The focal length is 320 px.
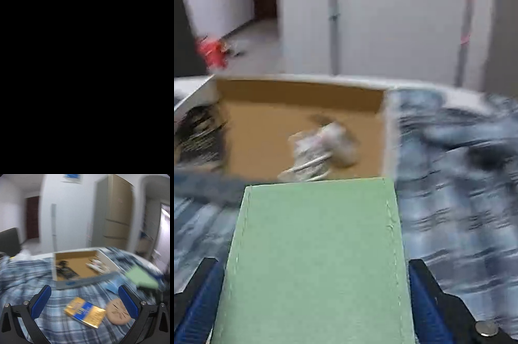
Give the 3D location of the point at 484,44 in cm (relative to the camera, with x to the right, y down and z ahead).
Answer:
(64.1, -57.4, 128.1)

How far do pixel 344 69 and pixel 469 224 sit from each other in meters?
1.306

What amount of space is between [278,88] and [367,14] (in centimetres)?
107.9

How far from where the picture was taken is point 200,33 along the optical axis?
2670 mm

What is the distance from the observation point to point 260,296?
104 mm

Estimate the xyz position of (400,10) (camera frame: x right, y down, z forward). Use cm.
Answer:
(24.8, -69.4, 125.2)

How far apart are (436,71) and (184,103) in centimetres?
128.4

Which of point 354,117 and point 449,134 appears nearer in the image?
point 449,134

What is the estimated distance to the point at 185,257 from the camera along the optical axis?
220 mm

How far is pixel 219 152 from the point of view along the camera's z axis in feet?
0.978

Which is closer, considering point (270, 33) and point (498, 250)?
point (498, 250)

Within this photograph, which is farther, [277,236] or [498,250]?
[498,250]

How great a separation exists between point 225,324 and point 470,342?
0.258 ft

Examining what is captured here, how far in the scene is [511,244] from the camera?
0.244 meters

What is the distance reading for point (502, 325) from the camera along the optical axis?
188 millimetres

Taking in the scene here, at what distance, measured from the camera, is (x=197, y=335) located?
0.079 metres

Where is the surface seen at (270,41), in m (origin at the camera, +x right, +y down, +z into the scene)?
(-0.768, -1.374, 3.107)

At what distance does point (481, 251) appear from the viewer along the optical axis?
0.242 metres

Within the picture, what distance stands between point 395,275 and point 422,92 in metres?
0.404

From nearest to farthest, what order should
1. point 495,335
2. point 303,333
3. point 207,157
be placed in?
1. point 495,335
2. point 303,333
3. point 207,157

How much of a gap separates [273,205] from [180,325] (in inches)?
2.81

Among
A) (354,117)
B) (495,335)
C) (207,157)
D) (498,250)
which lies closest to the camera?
(495,335)

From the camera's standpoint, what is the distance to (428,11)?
4.048 ft
